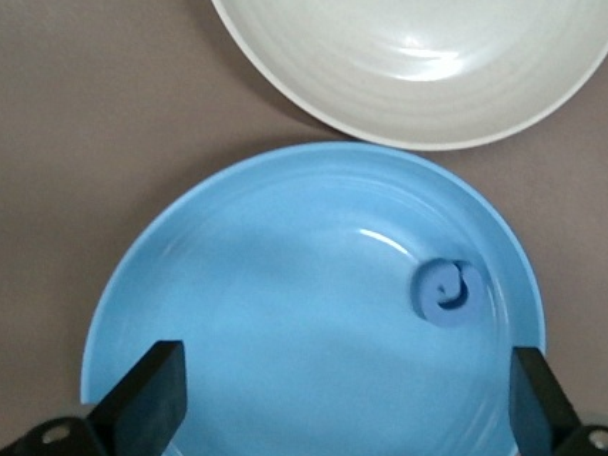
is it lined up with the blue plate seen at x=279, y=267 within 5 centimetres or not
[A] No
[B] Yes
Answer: [B]
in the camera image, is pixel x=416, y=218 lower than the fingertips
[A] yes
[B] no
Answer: [B]
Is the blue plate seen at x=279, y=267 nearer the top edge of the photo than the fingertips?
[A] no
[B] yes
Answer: [B]
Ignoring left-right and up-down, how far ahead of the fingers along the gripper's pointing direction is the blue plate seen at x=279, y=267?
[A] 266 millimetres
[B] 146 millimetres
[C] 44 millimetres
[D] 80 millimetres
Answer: [D]
